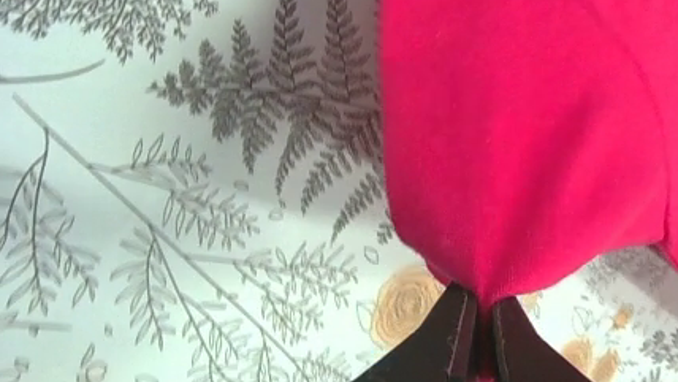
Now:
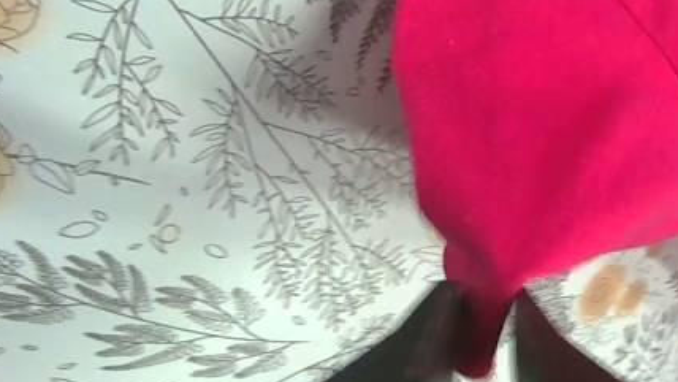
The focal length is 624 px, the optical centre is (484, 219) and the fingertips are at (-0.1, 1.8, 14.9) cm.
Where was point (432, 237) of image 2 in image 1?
[376, 338]
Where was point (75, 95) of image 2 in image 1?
out of view
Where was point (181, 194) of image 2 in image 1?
[105, 334]
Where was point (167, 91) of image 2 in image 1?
[82, 239]
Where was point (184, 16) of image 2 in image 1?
[93, 170]
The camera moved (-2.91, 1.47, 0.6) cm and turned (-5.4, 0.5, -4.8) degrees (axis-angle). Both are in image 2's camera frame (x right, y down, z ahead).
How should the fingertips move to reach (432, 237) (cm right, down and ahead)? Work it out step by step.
In image 1: (376, 338)
Lens distortion: small
Without the rotation = (376, 338) rotated by (5.4, -0.5, 4.8) degrees = (365, 269)
Disparity in x = 365 − 432 = -67 px
Pixels from centre = 365 − 484 = -119 px
Depth = (focal length × move right − pixels from centre × move ahead) / disparity = (624 × (-2.91) − (-119) × 0.6) / (-67) = (-1815.84 − (-71.4)) / (-67) = -1744.44 / (-67) = 26.0 cm
Right of the camera = (x − centre x) × depth / focal length = (432 − 484) × 26.0 / 624 = -2.2 cm
Down from the camera = (y − centre y) × depth / focal length = (237 − 219) × 26.0 / 624 = 0.8 cm
Offset = (right, down, depth) − fingertips = (-2.2, 0.8, 26.0) − (-0.1, 1.8, 14.9) = (-2.1, -1.0, 11.1) cm
If I closed now, would that point be between the fingertips? no
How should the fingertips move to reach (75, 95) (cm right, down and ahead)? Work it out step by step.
In image 1: out of view, so can't triangulate
Estimated depth ≈ 15.4 cm
Right of the camera ≈ -10.3 cm
Down from the camera ≈ -3.1 cm
Offset = (right, down, depth) − fingertips = (-10.3, -3.1, 15.4) − (-0.1, 1.8, 14.9) = (-10.2, -4.9, 0.5) cm
If I closed now, would that point be between the fingertips? no
